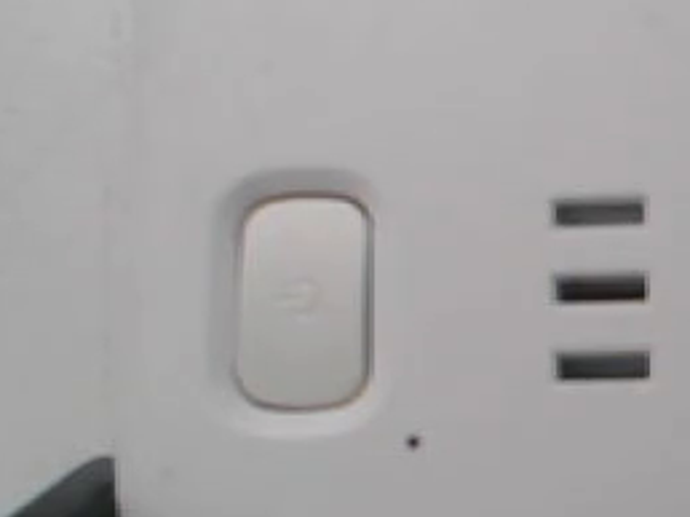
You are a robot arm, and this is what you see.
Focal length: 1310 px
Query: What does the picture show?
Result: It shows a close-up of a pale grey surface with a rounded rectangular button, three dark slots on the right and a small dark hole.
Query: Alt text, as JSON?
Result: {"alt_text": "Close-up of a pale device panel with a rounded button, a small dark hole and dark rectangular slots."}
Query: What depth would a depth sensor at the camera report for the point @ (x=544, y=70) in cm? Tell me briefly.
Result: Around 9.9cm.
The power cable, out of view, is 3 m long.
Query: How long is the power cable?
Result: 3 m long
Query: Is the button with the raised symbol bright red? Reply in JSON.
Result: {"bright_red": false, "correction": "The button is whitish-grey."}
